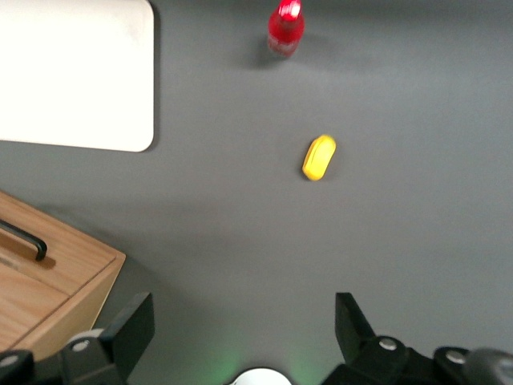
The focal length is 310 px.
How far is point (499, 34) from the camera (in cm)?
52.9
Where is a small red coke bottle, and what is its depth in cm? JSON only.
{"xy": [285, 20], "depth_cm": 38.5}
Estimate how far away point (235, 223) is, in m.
0.618
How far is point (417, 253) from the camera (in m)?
0.630
